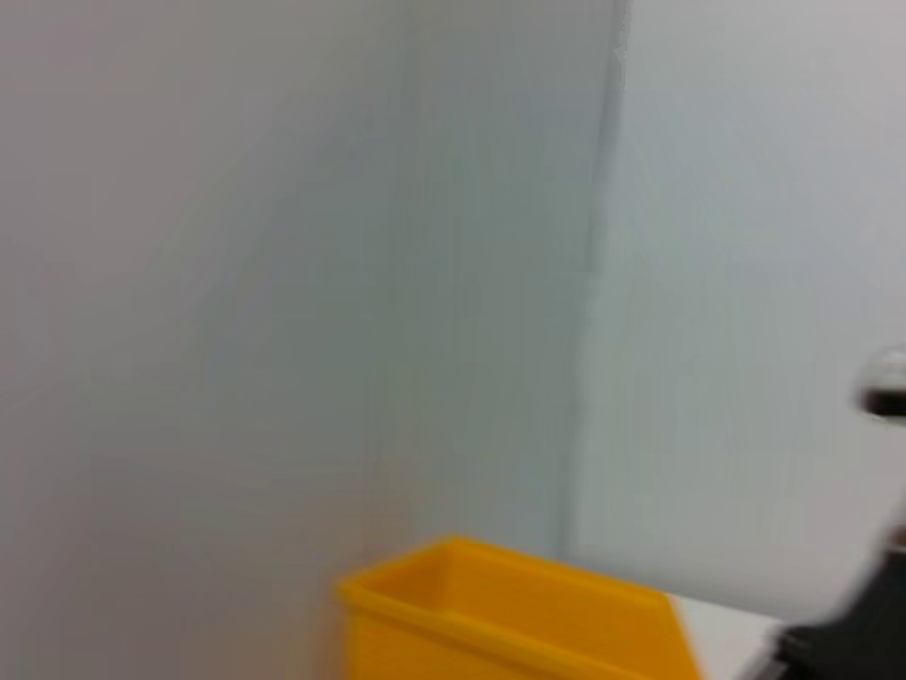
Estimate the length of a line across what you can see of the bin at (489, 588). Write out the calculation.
Real size ≈ 22.1 cm
Opposite edges: (348, 609), (671, 609)
Apparent size = 671 - 348 = 323 px
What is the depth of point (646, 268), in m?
0.947
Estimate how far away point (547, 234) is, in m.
0.860
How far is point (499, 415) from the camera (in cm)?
81.8
